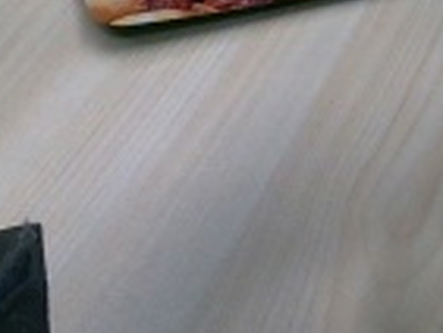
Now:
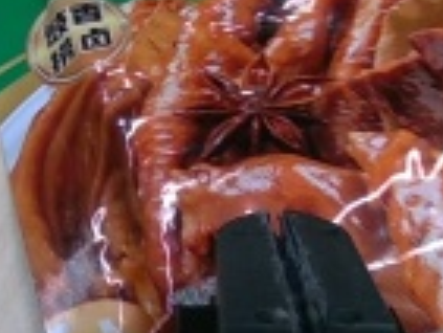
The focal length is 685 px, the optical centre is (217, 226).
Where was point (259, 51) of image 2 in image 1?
out of view
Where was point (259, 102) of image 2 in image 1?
out of view
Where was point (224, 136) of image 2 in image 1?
out of view
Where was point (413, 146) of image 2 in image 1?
out of view
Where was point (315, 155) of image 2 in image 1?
out of view
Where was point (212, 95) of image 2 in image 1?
out of view
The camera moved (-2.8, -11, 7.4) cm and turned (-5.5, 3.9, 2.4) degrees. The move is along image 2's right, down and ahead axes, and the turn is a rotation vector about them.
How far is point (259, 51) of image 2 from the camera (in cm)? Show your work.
Match in image 1: out of view, so can't triangulate
Depth ≈ 15.3 cm
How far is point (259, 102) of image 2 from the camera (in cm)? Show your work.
Match in image 1: out of view, so can't triangulate
Depth ≈ 14.5 cm
